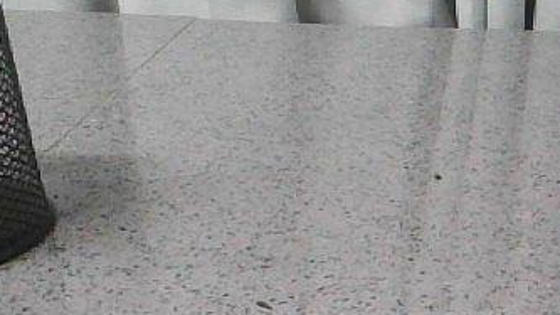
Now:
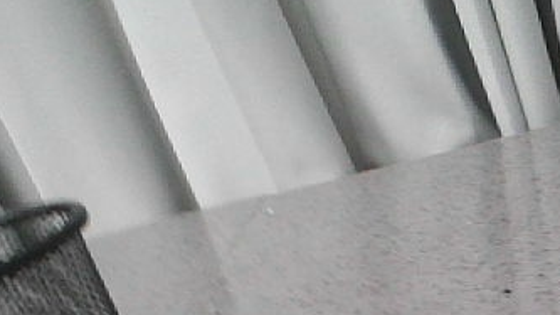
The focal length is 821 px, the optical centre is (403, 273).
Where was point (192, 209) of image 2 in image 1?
[112, 12]
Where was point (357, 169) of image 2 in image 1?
[301, 19]
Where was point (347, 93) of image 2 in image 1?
out of view
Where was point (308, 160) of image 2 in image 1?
out of view
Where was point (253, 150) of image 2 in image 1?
out of view
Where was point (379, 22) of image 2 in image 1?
out of view
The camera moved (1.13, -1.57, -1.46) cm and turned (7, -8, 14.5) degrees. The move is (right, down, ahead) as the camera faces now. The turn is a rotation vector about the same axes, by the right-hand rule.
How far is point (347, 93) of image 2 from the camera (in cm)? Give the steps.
Same point in image 1: out of view, so can't triangulate
Depth by eye ≈ 62.9 cm
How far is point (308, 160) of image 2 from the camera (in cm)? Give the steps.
Same point in image 1: out of view, so can't triangulate
Depth by eye ≈ 60.8 cm
